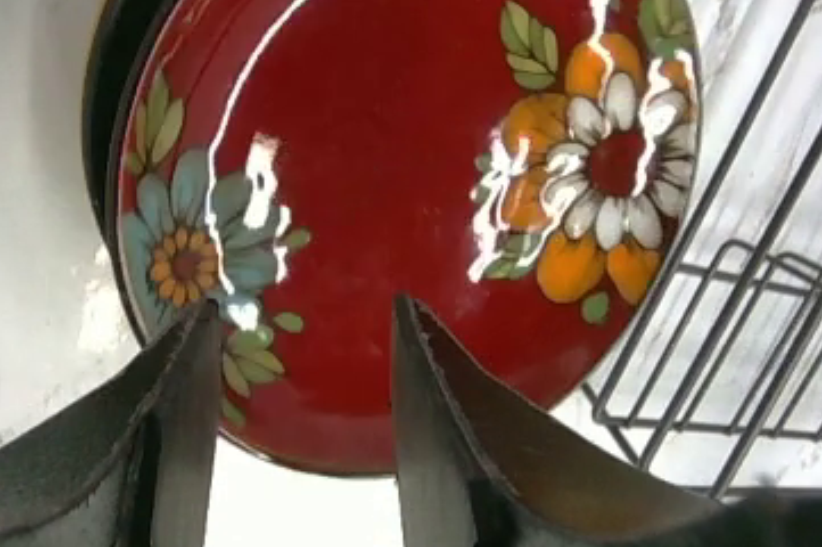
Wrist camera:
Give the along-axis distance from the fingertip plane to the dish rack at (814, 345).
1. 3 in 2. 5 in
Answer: 2
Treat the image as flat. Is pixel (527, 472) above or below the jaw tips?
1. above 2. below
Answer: 2
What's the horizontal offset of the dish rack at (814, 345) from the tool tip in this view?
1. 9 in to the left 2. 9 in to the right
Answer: 2
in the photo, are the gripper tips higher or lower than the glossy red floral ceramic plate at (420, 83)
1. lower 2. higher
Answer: 1
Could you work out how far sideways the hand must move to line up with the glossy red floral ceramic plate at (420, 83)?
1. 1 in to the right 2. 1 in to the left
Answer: 1
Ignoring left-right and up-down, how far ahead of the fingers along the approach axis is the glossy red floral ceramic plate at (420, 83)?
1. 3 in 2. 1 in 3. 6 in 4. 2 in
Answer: 1
